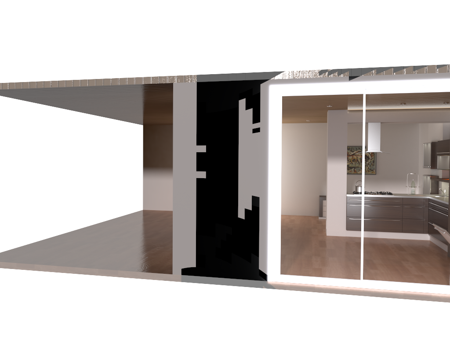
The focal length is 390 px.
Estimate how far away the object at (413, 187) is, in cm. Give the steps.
Opposite edges: (413, 179), (412, 194)
Actual size ≈ 32.2 cm
Apparent size = √((413 − 412)² + (194 − 179)²) = 15 px
Depth = focal length × actual size ÷ apparent size = 390 × 32.2 ÷ 15 = 837.2 cm
